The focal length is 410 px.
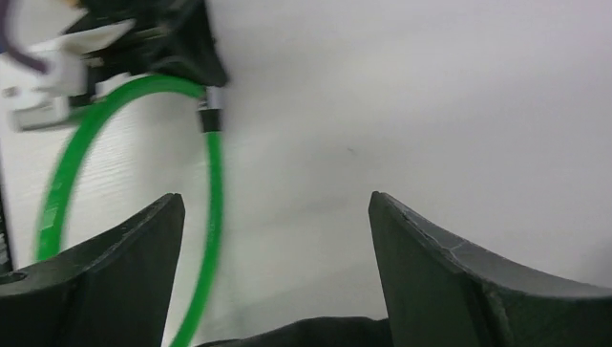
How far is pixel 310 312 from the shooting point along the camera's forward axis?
360 mm

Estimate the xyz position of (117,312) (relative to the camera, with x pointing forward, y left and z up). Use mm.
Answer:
(87, 40, -30)

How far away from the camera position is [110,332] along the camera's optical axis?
0.083 meters

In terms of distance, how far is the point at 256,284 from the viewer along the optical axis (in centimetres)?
35.7

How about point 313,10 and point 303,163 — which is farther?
point 313,10

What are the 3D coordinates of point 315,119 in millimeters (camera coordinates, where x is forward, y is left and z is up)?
(391, -8, 51)

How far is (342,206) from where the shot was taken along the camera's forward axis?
38.0cm

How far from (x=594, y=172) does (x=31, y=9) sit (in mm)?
570

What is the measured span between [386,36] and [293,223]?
209 mm

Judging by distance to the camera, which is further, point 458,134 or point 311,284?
point 458,134

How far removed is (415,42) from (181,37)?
0.811 ft

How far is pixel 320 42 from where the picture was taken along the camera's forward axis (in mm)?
405

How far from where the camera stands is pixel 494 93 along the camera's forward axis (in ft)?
1.391

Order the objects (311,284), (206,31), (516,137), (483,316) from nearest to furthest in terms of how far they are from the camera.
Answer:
(483,316) < (206,31) < (311,284) < (516,137)

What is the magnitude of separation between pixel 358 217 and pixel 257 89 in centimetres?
15.2

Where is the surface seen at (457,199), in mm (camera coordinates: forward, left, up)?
(398, -142, -24)

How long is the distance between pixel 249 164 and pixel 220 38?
0.128 meters

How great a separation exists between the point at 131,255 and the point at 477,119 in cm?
39.1

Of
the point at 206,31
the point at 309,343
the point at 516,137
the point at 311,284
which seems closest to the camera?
the point at 309,343

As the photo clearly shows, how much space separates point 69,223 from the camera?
342 millimetres

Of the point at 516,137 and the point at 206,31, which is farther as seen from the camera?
the point at 516,137

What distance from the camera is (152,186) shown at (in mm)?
358

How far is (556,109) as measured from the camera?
0.431 meters
